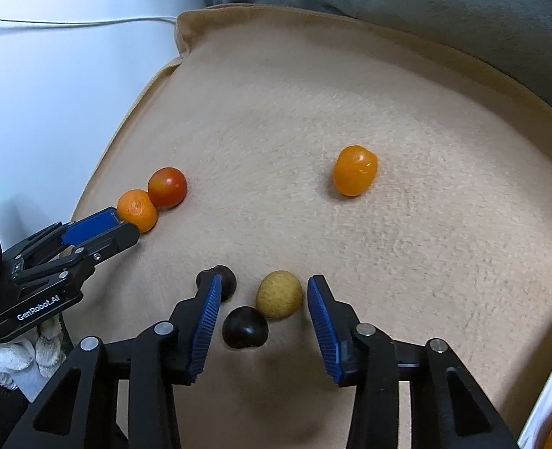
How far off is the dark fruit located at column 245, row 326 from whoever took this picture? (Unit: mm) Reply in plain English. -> The depth is 125 millimetres.
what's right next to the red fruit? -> an orange fruit
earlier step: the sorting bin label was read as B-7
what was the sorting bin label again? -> the sorting bin label was B-7.
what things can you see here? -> small round fruits, black and blue grippers, beige surface
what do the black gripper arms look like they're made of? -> plastic, by the look of it
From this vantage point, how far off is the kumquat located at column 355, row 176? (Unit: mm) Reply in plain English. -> Depth: 120 millimetres.
